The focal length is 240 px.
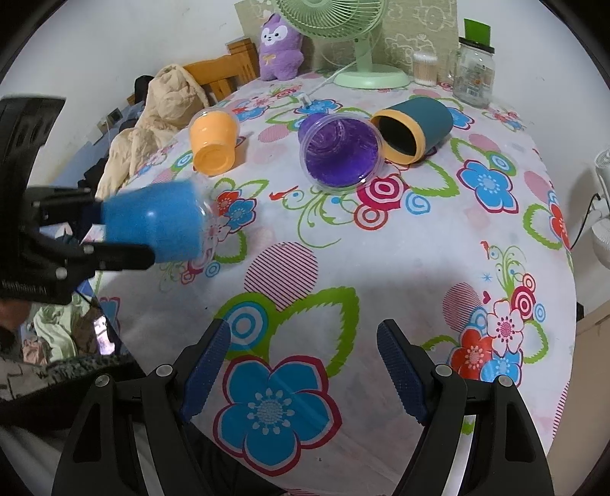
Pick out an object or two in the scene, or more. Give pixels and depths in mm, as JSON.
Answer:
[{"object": "flowered tablecloth", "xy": [343, 267], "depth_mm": 176}, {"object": "blue cup", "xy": [156, 221], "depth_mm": 130}]

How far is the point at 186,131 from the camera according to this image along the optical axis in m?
0.417

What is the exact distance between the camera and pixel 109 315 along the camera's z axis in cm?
20.0

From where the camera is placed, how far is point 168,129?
25.49 inches

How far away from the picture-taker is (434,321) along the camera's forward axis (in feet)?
0.459

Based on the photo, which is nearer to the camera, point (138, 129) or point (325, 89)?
point (325, 89)

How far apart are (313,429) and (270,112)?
449 mm

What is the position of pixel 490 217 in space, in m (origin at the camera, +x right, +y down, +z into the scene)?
(0.179, -0.042, 0.168)

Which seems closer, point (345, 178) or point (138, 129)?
point (345, 178)

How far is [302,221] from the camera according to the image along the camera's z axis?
207mm

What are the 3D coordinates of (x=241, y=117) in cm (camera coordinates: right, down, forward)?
(-11.6, -27.3, 37.6)

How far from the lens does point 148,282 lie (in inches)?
8.30

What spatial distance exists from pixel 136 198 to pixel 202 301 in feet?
0.330

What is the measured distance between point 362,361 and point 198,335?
127 millimetres

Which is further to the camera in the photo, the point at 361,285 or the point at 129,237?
the point at 361,285

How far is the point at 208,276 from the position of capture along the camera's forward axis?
19.7 centimetres

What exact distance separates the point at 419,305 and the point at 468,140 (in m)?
0.257

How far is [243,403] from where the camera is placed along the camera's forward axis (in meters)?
0.137
